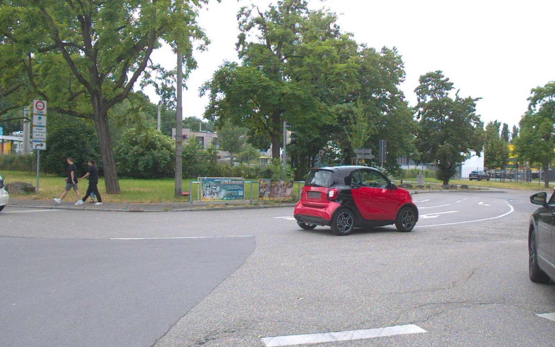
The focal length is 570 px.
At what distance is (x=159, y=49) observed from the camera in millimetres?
28055

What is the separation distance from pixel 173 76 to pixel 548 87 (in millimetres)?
56105

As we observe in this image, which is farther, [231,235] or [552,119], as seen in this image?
[552,119]

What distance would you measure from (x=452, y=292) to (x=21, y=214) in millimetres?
14655

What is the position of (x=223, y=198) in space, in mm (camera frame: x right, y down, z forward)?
(-2210, 969, 23354)

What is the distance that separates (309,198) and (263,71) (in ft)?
58.2

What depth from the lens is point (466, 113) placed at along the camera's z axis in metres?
61.9

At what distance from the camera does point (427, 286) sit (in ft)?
23.6

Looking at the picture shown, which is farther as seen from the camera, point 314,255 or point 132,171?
point 132,171

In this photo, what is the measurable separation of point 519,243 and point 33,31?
760 inches

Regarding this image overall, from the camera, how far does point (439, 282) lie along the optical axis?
24.3ft

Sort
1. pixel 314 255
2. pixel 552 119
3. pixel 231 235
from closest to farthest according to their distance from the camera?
pixel 314 255, pixel 231 235, pixel 552 119

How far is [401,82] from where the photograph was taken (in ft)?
176

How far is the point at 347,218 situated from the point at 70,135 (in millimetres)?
37315

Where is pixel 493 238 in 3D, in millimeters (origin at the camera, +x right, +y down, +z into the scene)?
(4856, 1383, 12535)

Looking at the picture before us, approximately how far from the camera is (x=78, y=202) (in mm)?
22657

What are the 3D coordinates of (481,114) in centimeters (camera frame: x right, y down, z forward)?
(2235, -613, 6079)

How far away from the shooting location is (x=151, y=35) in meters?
26.1

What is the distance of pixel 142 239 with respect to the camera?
1167 centimetres

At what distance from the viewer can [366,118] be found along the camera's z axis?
152 feet

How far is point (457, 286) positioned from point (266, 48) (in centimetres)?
2389

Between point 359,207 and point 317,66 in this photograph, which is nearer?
point 359,207

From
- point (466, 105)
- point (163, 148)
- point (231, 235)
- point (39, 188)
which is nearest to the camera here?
point (231, 235)
